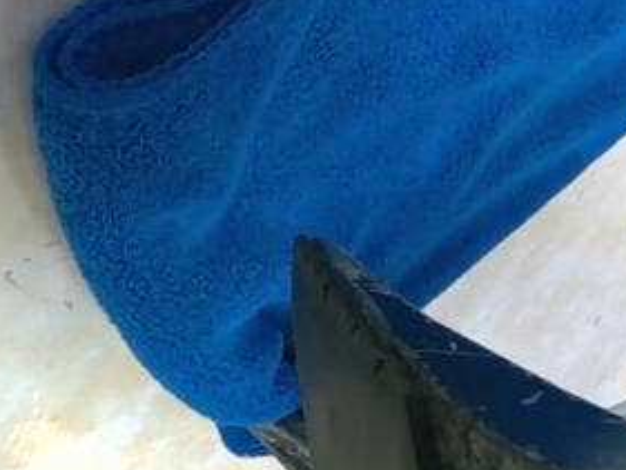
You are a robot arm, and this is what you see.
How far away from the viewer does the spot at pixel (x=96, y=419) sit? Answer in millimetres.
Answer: 222mm
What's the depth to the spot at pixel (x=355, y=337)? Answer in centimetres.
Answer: 11.2cm
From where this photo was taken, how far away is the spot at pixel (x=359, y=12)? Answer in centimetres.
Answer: 17.8cm
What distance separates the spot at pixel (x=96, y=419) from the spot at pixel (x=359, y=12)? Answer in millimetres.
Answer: 111mm
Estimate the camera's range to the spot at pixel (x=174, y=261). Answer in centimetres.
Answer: 18.0cm
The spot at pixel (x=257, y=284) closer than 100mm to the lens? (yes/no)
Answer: no
